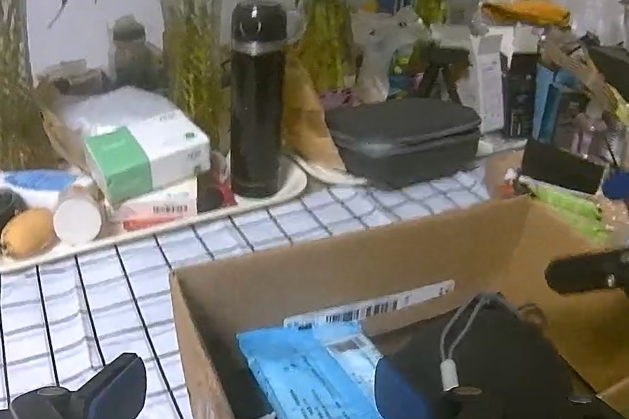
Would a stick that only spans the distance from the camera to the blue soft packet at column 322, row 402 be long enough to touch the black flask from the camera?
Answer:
No.
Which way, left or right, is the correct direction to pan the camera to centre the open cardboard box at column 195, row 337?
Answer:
Left.
